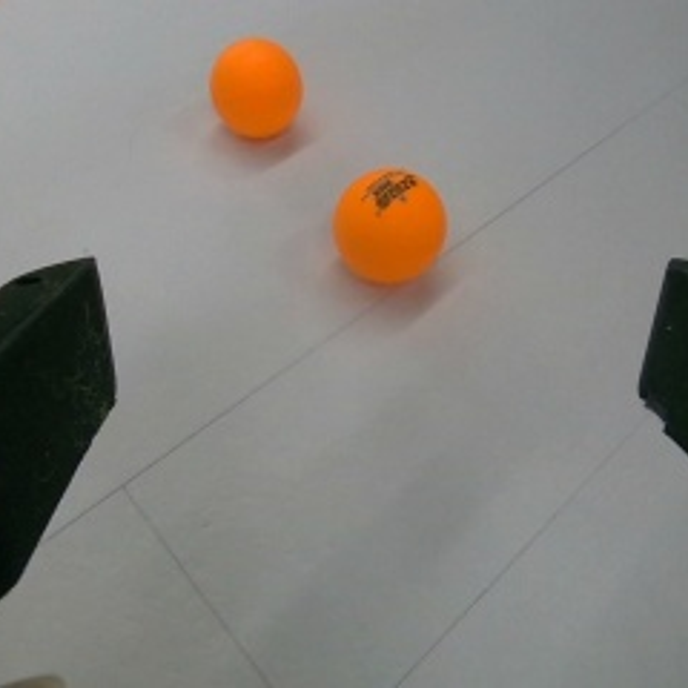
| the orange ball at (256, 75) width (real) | 3.8 centimeters |
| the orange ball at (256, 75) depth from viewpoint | 25.3 centimeters |
